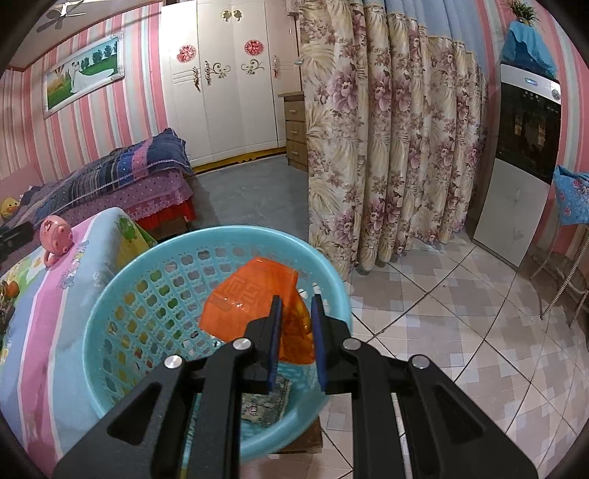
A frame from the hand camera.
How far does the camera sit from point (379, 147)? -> About 576 mm from the camera.
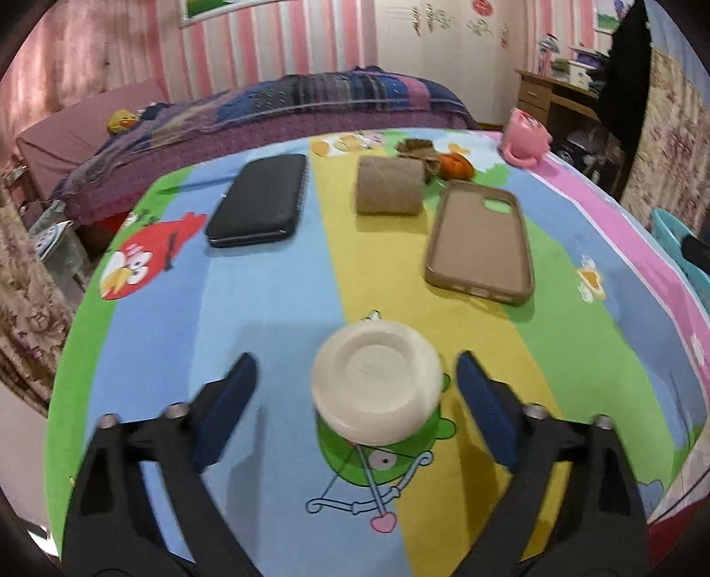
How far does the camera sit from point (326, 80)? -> About 902 mm from the camera.
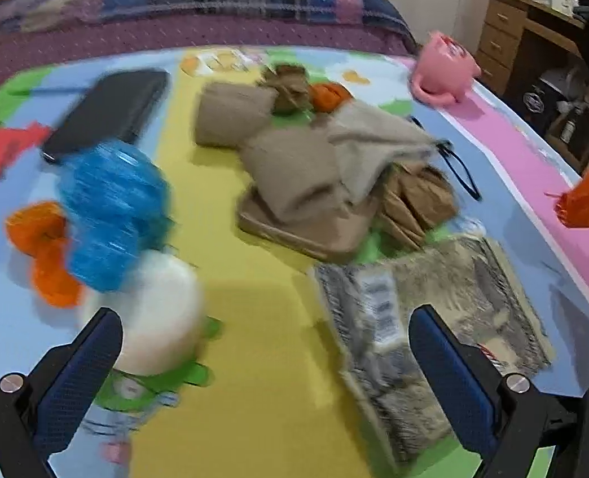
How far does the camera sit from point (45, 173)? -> About 214 mm from the camera.
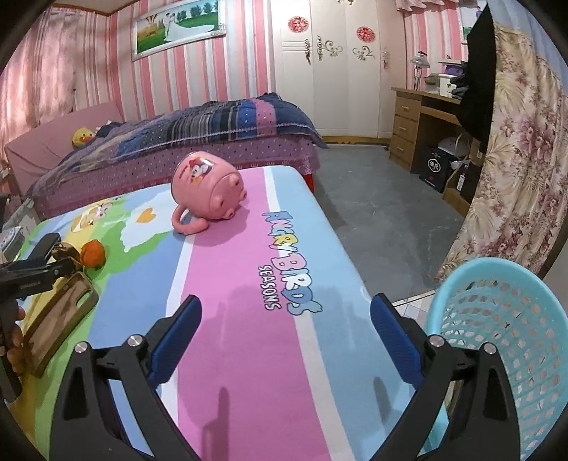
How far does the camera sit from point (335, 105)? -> About 2052 mm from the camera.
